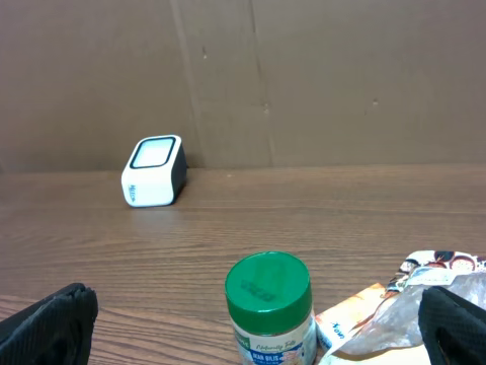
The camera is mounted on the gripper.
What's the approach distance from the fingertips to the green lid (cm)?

11.4 cm

